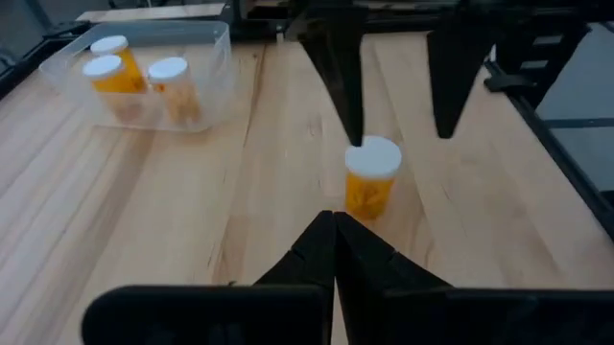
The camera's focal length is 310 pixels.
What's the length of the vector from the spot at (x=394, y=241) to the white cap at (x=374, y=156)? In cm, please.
I'd say 8.4 cm.

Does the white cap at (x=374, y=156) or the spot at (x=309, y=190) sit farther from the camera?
The spot at (x=309, y=190) is farther.

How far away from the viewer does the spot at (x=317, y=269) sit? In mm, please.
Estimated at 65 mm.

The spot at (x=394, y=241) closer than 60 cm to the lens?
Yes

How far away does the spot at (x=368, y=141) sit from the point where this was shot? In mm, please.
Somewhere near 262 mm.

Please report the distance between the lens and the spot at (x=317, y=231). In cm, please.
Estimated at 8.8 cm.

